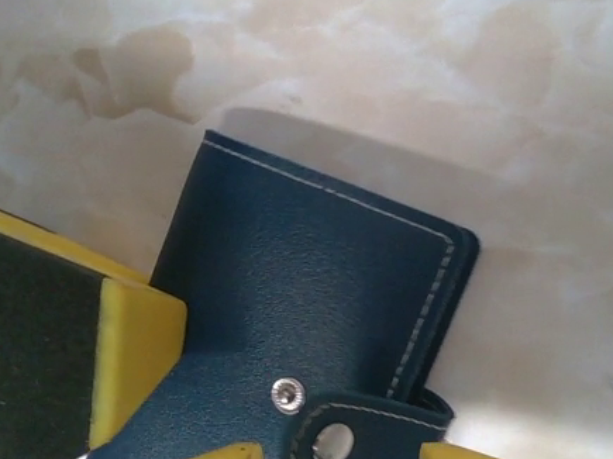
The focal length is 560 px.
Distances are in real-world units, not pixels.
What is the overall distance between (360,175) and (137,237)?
0.07 m

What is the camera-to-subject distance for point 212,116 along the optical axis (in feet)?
0.53

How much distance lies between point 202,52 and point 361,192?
0.07 meters

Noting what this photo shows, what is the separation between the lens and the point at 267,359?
13.6 centimetres

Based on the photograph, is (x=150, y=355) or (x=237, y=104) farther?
(x=237, y=104)

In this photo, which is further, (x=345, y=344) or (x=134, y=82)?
(x=134, y=82)

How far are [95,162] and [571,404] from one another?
0.15m

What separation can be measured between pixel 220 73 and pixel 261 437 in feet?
0.33

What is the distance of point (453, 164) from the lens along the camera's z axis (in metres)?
0.14

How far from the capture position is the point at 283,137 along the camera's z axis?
0.15 meters

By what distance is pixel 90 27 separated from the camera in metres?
0.17

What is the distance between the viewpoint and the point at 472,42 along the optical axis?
0.14 metres

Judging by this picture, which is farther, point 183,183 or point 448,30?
point 183,183

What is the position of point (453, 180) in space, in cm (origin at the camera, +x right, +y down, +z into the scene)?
(3.7, -1.2, 14.0)

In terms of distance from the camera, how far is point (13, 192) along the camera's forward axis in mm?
180

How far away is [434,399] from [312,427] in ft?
0.12

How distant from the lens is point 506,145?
0.14 m

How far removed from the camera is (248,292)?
0.14 meters

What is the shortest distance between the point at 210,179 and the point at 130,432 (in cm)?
7.1

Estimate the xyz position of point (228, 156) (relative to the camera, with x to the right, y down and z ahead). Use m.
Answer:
(-0.020, -0.018, 0.145)

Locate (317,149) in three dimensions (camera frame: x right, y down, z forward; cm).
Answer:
(0.3, -2.1, 15.1)
